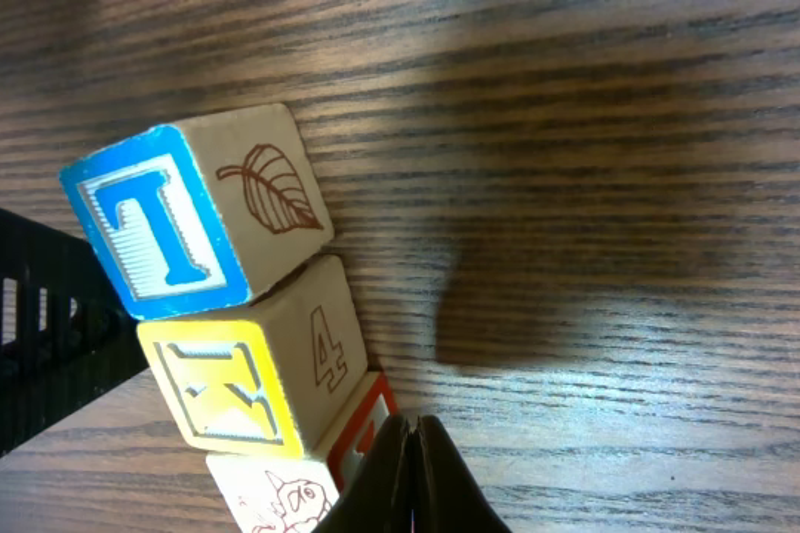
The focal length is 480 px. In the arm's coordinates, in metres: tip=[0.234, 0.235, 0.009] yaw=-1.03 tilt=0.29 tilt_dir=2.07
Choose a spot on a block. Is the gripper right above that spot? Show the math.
Block: at (196, 199)
Going straight down, the gripper lands at: (434, 382)
Offset right in the image: about -0.032 m
Offset up in the image: about 0.050 m
Image right, in the arm's axes = (cos(yaw), sin(yaw)) = (cos(-1.03), sin(-1.03)) = (0.515, -0.857)
Image up, in the arm's axes = (-sin(yaw), cos(yaw)) = (0.857, 0.515)
Move = offset right * image right + offset up * image up = -0.032 * (0.515, -0.857) + 0.050 * (0.857, 0.515) = (0.026, 0.053) m
Target = tip + move = (0.234, 0.235) + (0.026, 0.053) = (0.260, 0.288) m
Length of the move = sqrt(0.026^2 + 0.053^2) = 0.059 m
Lined up (within 0.02 m)? 0.059 >= 0.02, so no
